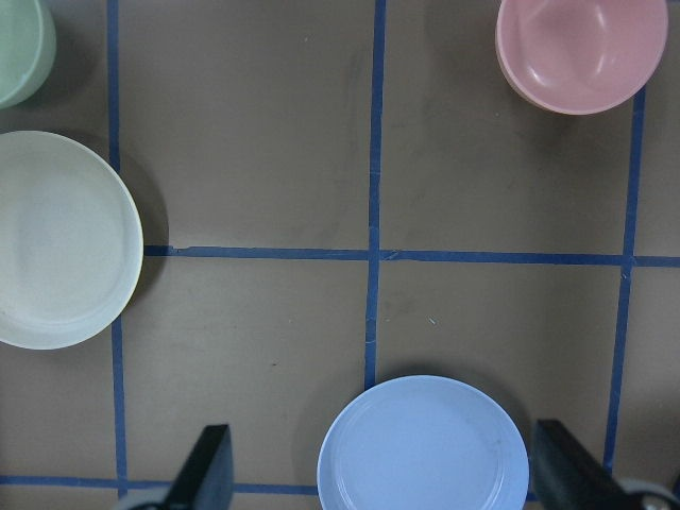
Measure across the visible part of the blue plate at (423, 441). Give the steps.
True size ≈ 18.8 cm
Edge pixels: (324, 443), (523, 443)
Size in the image = 523 - 324 = 199 px
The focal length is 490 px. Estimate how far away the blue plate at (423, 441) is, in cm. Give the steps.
Depth = focal length × true size / size in the image = 490 × 18.8 / 199 = 46.3 cm
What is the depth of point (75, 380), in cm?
49.1
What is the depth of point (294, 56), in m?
0.452
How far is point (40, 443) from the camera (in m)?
0.499
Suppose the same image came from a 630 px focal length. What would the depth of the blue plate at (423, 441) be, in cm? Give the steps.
Depth = focal length × true size / size in the image = 630 × 18.8 / 199 = 59.5 cm
